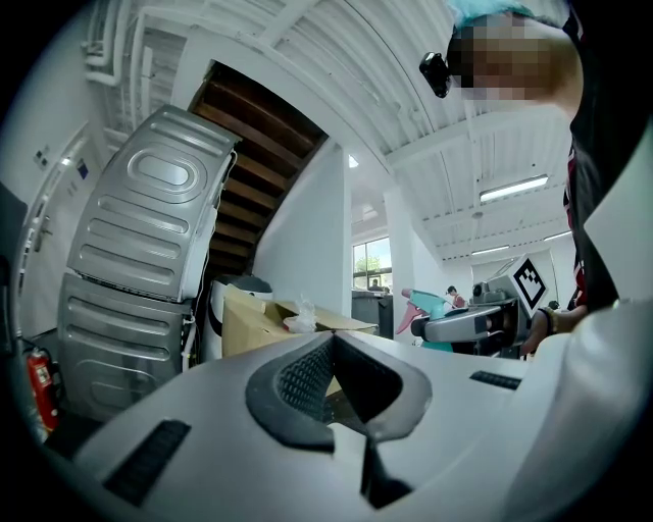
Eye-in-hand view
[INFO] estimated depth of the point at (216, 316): 100.3 centimetres
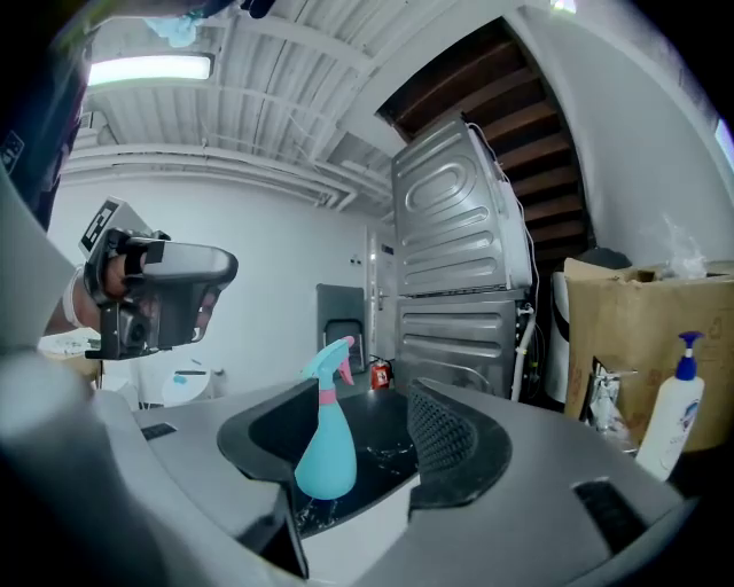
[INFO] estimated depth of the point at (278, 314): 169.6 centimetres
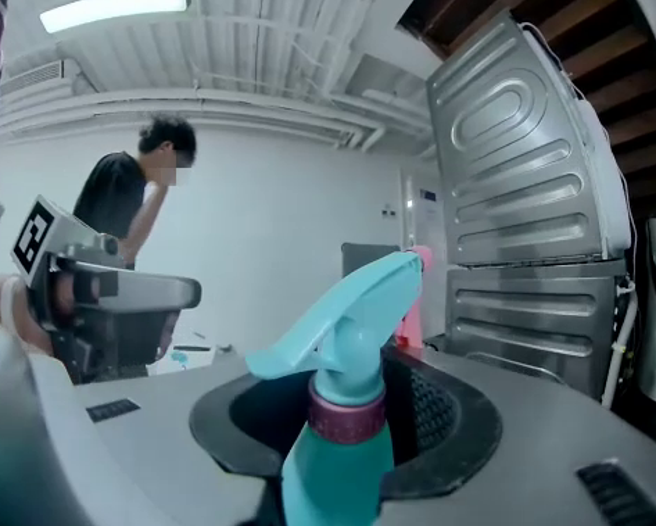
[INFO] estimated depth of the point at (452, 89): 53.9 centimetres
